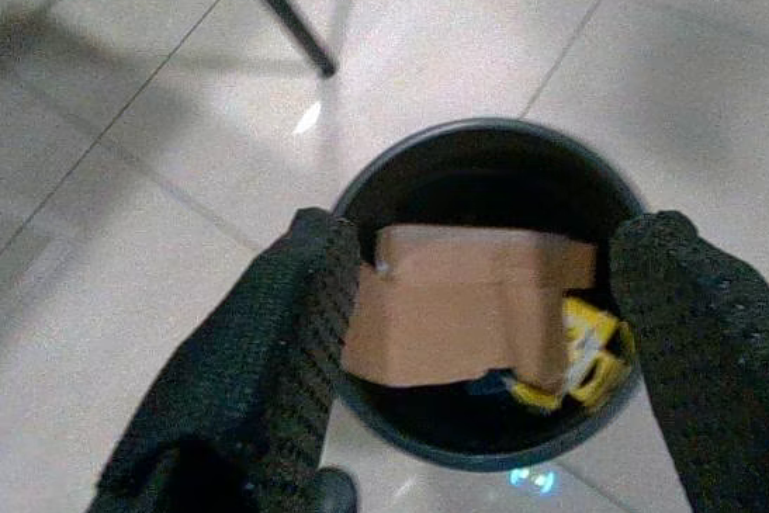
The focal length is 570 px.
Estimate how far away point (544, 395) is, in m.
0.466
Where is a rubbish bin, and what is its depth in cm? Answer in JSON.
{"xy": [513, 174], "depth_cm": 49.1}
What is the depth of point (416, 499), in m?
0.581
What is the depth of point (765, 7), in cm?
72.4
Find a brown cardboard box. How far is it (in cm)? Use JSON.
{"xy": [457, 304], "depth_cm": 48.5}
